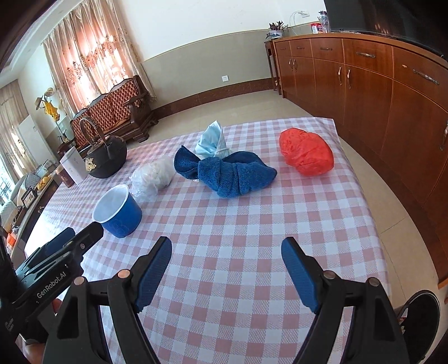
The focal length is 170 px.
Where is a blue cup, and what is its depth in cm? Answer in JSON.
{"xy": [117, 211], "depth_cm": 20.6}
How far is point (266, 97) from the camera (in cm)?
194.9
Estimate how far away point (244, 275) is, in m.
0.159
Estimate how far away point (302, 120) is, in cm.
35.1
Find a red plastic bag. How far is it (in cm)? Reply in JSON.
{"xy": [305, 151], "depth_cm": 19.1}
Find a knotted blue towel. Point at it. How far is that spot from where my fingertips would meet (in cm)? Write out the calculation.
Where the fingertips would meet: pixel (227, 240), depth ≈ 12.9 cm
Knotted blue towel: pixel (237, 175), depth ≈ 21.3 cm
Ahead = object depth − fingertip depth = 21.3 − 12.9 = 8.4 cm
Right of the fingertips ≈ 1.3 cm
Down from the fingertips ≈ -5.9 cm
Straight-line distance = √(ahead² + right² + down²) = √(8.4² + 1.3² + (-5.9)²) = 10.3 cm
